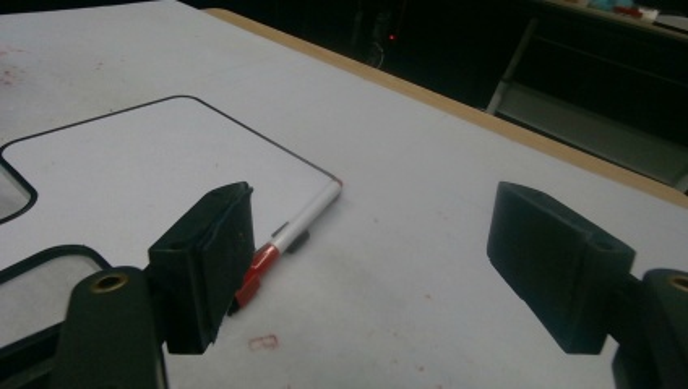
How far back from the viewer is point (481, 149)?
36.9 centimetres

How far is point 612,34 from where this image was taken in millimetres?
1094

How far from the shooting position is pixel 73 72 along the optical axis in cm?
35.7

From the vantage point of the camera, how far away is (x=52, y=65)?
1.185 feet

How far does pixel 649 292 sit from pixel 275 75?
427mm

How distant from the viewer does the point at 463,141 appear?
1.241ft

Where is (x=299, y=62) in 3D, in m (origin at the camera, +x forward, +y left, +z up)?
(0.479, 0.060, 0.179)

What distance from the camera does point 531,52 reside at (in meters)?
1.394

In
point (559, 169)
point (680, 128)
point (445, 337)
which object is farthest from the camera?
point (680, 128)

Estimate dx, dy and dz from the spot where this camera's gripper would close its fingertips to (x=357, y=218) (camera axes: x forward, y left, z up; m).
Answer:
(0.147, -0.002, -0.011)

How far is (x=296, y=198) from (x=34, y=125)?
0.730 ft

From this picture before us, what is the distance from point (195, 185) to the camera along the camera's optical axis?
25.2 centimetres

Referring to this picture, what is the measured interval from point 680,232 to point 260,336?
0.369 metres

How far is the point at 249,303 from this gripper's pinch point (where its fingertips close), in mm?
113

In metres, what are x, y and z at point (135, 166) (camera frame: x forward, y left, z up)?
(0.258, 0.153, 0.021)

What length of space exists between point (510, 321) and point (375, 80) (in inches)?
15.39

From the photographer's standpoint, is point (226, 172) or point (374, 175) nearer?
point (226, 172)

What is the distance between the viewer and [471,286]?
0.745ft

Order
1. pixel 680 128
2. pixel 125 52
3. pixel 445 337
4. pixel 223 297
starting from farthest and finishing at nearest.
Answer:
pixel 680 128
pixel 125 52
pixel 445 337
pixel 223 297

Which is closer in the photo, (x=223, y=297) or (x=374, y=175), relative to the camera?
(x=223, y=297)

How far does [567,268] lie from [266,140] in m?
0.273

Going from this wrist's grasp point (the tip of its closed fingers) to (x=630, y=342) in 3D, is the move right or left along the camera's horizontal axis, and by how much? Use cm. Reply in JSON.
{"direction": "right", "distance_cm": 4.3}

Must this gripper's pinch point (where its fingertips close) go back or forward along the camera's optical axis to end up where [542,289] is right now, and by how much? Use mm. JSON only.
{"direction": "back", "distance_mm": 32}

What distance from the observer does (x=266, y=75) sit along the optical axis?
42.7 centimetres

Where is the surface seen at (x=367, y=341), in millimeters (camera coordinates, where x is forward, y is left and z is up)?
(186, -13, -78)

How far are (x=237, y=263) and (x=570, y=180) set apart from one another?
14.40 inches

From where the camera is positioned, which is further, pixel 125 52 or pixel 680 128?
pixel 680 128
